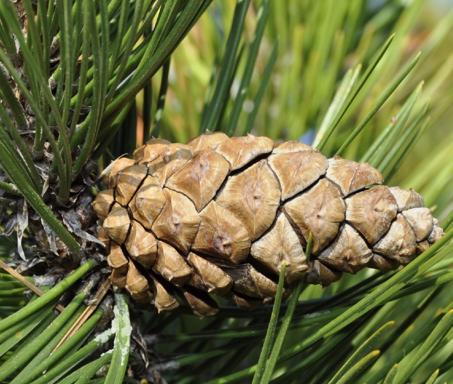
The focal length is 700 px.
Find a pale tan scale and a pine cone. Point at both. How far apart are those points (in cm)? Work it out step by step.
Pale tan scale: at (251, 197), depth: about 14.0 cm
Pine cone: at (248, 219), depth: about 14.0 cm
Offset across the image: about 0.4 cm
Depth offset = 14.0 - 14.0 = 0.0 cm
Total distance = sqrt(offset across the image^2 + depth offset^2) = sqrt(0.4^2 + 0.0^2) = 0.4 cm
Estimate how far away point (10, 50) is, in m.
0.14
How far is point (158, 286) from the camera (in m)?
0.15
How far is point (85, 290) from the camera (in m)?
0.15
